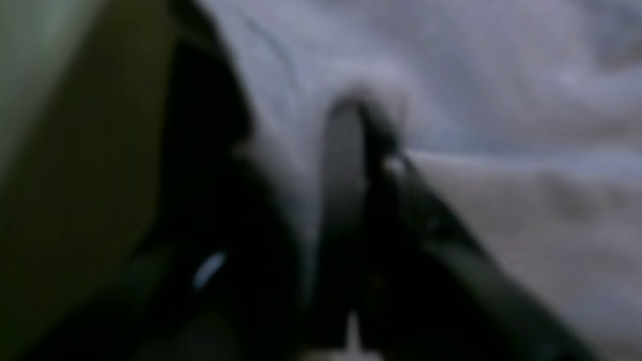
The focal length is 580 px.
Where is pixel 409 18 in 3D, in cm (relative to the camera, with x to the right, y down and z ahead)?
(4.1, -7.5, 27.1)

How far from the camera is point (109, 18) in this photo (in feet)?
0.78

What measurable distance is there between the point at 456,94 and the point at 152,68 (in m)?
0.14

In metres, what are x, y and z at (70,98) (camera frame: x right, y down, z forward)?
(-0.100, -0.033, 0.229)

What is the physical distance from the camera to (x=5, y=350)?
0.21 meters

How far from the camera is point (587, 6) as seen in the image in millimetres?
319

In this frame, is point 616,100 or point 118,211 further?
point 616,100

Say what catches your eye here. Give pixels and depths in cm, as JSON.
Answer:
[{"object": "t-shirt", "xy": [473, 0], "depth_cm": 28.4}]

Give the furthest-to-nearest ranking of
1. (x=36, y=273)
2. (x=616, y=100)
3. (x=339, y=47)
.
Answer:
(x=616, y=100), (x=339, y=47), (x=36, y=273)

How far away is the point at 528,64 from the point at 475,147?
5.6 cm

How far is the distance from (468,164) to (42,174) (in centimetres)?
18.2

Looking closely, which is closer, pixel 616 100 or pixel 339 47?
pixel 339 47

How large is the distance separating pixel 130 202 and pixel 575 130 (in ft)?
0.74

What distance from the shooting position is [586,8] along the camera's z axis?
0.32 metres

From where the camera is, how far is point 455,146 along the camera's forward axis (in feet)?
0.90

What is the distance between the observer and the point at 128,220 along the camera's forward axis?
23.2 cm

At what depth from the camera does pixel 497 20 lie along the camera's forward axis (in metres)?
0.29

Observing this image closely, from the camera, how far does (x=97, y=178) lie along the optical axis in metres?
0.23
